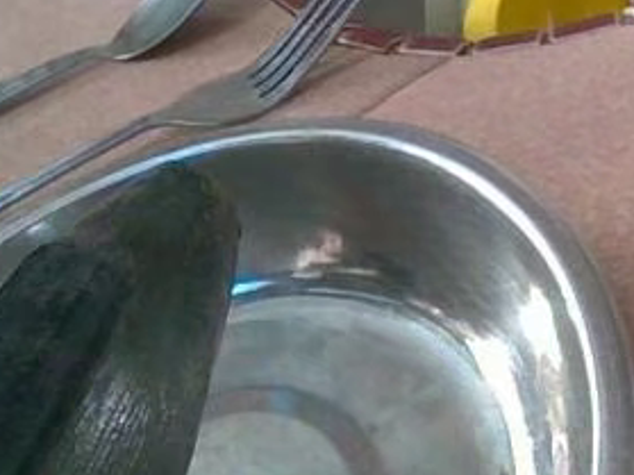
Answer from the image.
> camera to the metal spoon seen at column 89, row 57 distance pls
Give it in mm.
291 millimetres
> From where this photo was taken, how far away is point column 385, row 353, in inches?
6.5 inches
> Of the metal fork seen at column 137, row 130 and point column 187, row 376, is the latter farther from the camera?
no
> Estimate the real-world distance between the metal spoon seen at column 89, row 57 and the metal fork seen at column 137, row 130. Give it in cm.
5.4 centimetres
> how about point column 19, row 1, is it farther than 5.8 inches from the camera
yes
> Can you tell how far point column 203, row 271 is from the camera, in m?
0.091 metres
